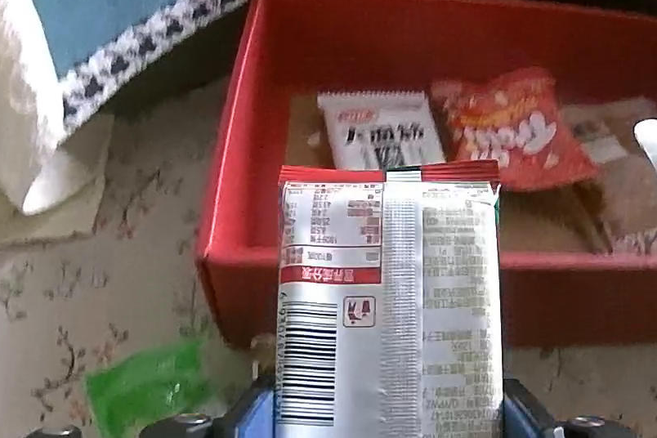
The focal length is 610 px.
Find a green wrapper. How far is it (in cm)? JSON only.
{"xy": [150, 385], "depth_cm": 22.3}
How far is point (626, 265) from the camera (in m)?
0.218
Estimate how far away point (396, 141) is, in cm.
31.4
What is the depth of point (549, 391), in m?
0.261
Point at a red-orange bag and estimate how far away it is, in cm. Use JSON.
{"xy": [506, 131], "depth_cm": 32.9}
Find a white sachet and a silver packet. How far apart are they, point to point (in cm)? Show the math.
White sachet: at (379, 131), depth ≈ 31.8 cm
Silver packet: at (391, 336), depth ≈ 14.2 cm
Gap in the image plane ≈ 8.2 cm
Depth gap = 31.8 - 14.2 = 17.6 cm
Distance = sqrt(gap in the image plane^2 + depth gap^2) = sqrt(8.2^2 + 17.6^2) = 19.4 cm
